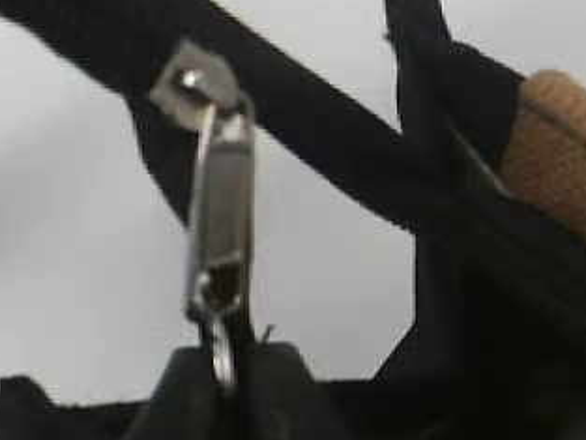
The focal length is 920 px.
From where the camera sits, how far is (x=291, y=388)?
103 millimetres

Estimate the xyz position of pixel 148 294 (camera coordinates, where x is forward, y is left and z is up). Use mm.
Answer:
(378, 60, -31)

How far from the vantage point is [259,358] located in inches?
4.39

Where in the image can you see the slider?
[188, 77]

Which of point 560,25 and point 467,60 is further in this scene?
point 560,25

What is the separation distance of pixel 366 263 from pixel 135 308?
0.322 ft

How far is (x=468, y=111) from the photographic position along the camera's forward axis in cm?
17.3

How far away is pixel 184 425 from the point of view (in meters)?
0.094

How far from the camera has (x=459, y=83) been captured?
17.1 centimetres

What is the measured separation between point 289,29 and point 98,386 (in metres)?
0.183

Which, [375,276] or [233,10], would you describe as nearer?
[375,276]

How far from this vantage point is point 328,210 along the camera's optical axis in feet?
1.209

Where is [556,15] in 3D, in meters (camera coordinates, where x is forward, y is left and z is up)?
(0.382, -0.107, 0.083)

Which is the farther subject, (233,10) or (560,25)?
(233,10)

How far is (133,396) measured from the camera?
35.7cm

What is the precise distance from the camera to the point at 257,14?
43.5 centimetres

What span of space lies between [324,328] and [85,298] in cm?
10.9

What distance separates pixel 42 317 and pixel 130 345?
4.7 centimetres
